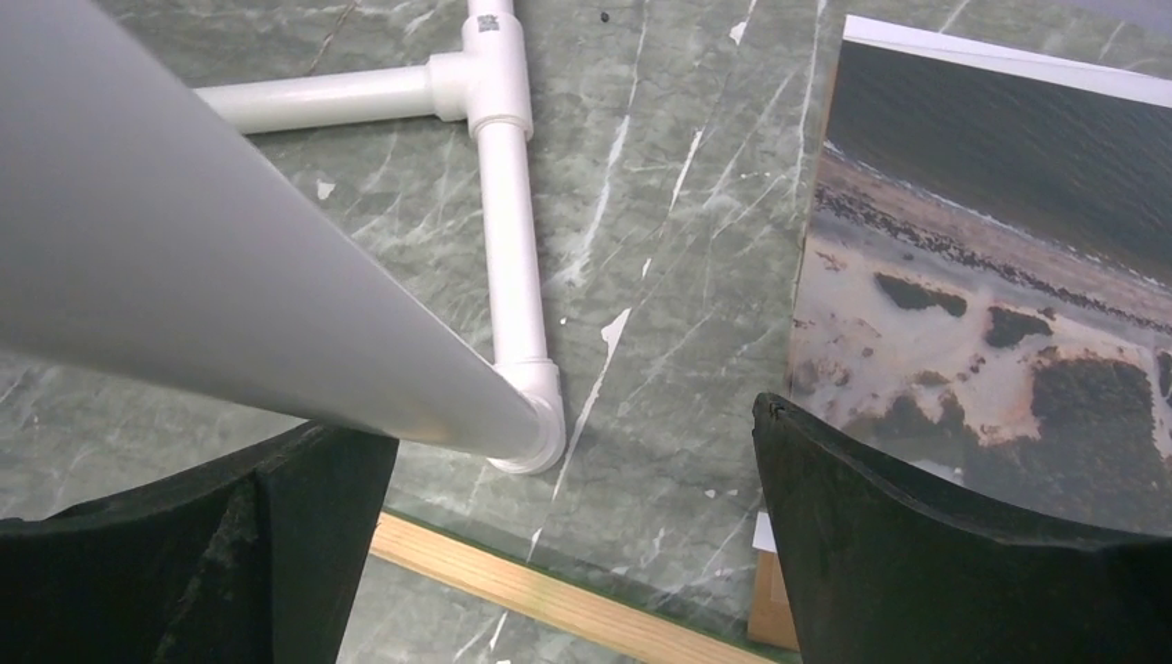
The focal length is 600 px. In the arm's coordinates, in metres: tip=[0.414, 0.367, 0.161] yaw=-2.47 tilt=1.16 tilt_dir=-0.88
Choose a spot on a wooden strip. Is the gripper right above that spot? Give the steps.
Wooden strip: at (462, 566)
Where the gripper would land: (598, 454)
Offset right in the image ≈ -0.058 m
Offset up in the image ≈ -0.049 m
Image right, in the arm's axes = (cos(yaw), sin(yaw)) = (cos(-2.47), sin(-2.47)) = (-0.783, -0.622)
Image up, in the arm's axes = (-sin(yaw), cos(yaw)) = (0.622, -0.783)
Move = offset right × image right + offset up × image up = -0.058 × (-0.783, -0.622) + (-0.049) × (0.622, -0.783) = (0.015, 0.074) m
Target = tip + move = (0.414, 0.367) + (0.015, 0.074) = (0.429, 0.441) m
Distance to move = √(0.015² + 0.074²) = 0.076 m
Lined up (within 0.02 m)? 0.076 ≥ 0.02, so no
